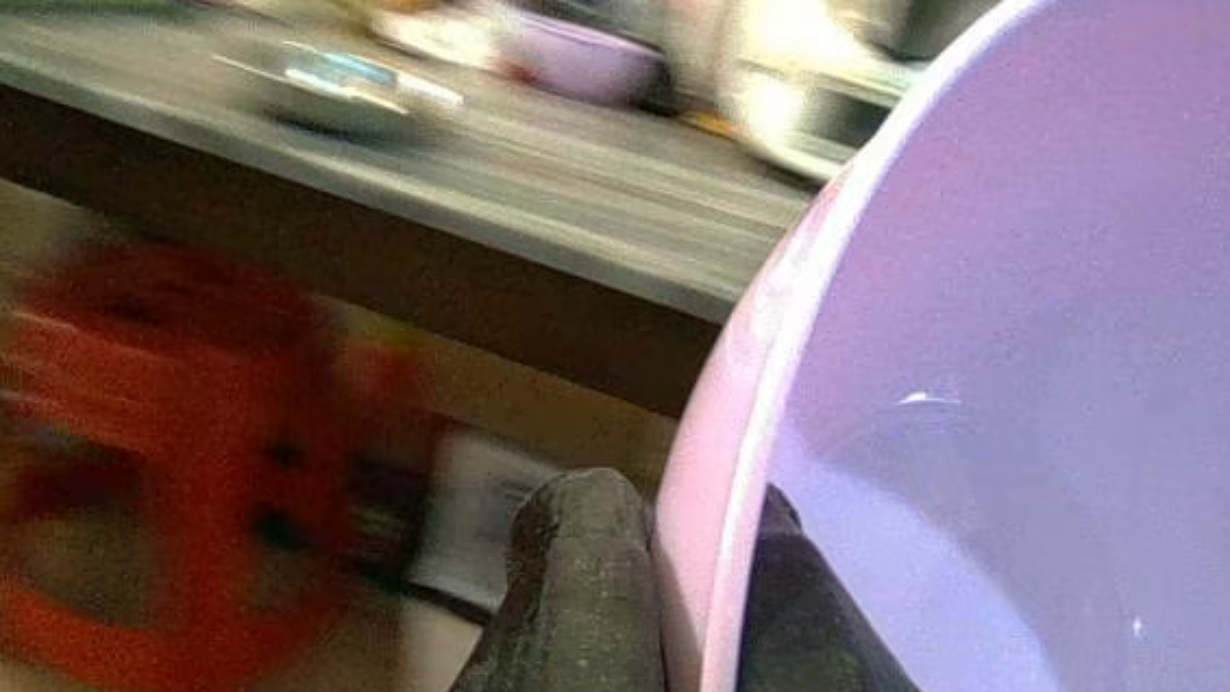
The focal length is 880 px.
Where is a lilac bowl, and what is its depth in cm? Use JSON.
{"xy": [580, 62], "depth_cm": 92.6}
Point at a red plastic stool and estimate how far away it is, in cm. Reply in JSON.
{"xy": [177, 360], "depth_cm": 83.4}
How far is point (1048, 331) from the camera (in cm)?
12.7
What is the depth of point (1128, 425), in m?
0.14
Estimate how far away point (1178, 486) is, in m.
0.14
